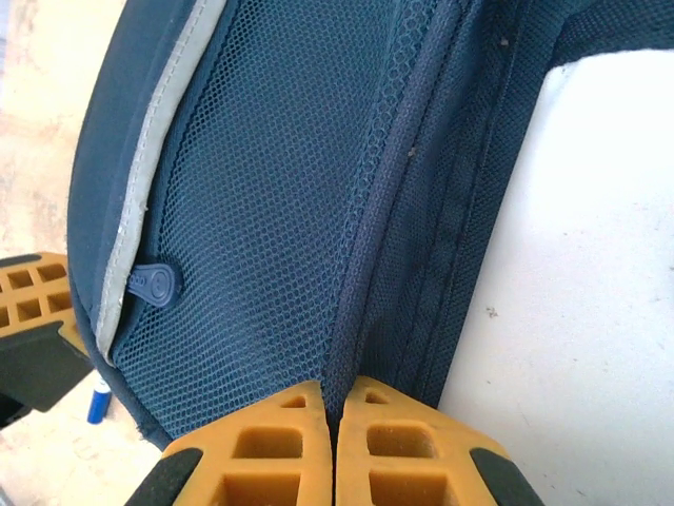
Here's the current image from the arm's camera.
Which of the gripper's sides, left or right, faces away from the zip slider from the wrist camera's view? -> right
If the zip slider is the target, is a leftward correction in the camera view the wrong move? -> no
